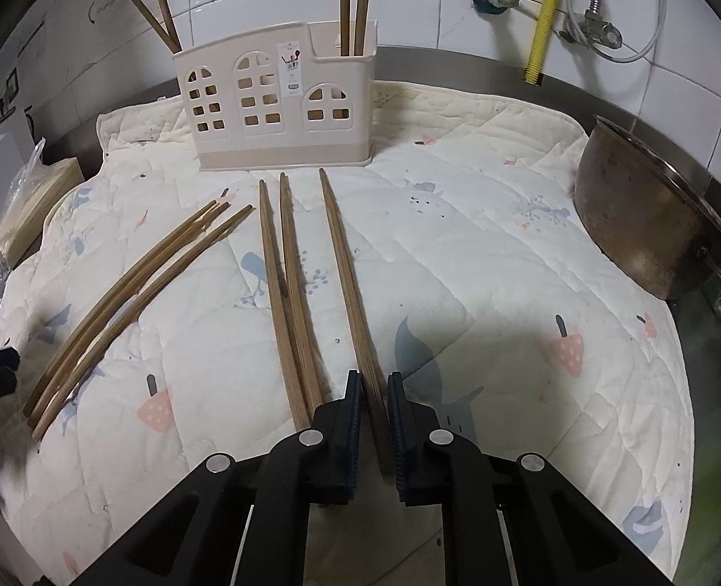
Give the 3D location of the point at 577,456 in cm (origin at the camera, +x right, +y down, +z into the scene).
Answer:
(9.9, 7.4, 9.5)

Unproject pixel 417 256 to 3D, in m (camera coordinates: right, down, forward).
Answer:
(0.034, -0.022, 0.180)

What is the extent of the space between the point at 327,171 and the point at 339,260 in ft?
0.411

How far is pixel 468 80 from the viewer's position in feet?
0.908

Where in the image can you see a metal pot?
(650, 217)

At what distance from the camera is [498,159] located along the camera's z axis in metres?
0.288

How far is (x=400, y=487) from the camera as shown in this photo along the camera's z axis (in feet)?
0.215

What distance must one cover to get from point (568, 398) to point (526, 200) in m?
0.184

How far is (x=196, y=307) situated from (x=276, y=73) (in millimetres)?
197

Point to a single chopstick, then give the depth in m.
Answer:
(347, 276), 0.165 m

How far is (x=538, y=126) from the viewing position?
0.923 ft

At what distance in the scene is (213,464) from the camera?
0.202ft

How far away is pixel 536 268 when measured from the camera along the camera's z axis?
17.3 cm

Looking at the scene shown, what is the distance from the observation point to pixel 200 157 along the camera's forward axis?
0.890ft

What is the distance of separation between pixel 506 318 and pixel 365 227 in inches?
4.24

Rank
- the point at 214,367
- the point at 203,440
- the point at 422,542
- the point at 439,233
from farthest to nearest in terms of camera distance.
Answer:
1. the point at 439,233
2. the point at 214,367
3. the point at 203,440
4. the point at 422,542

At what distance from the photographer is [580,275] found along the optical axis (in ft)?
0.559

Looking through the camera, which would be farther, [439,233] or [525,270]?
[439,233]

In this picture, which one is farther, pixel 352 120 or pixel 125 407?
pixel 352 120
